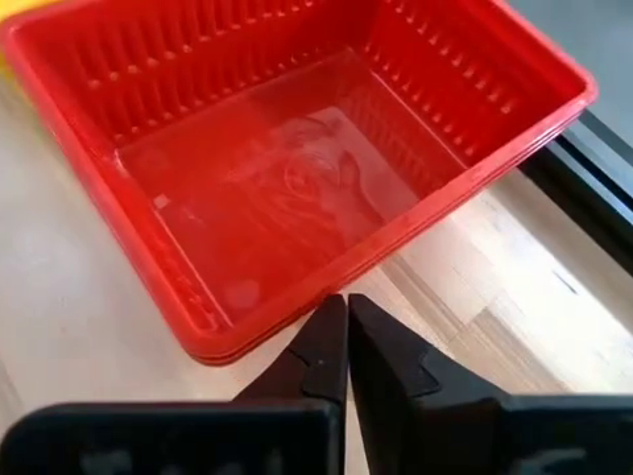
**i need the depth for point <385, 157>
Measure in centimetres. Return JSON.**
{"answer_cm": 20.4}

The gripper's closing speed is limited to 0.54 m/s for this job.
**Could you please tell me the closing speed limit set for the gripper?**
0.54 m/s

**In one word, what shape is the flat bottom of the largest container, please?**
Rectangular

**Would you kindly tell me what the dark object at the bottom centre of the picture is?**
It is a black gripper with two fingers close together.

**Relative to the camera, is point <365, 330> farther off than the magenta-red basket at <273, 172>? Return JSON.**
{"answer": false}

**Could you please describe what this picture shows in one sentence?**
An empty red plastic basket sits on a light wood-grain surface, with black gripper fingers at the bottom of the view and a bit of something yellow at the top left.

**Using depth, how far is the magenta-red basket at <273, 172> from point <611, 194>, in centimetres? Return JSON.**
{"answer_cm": 15.7}

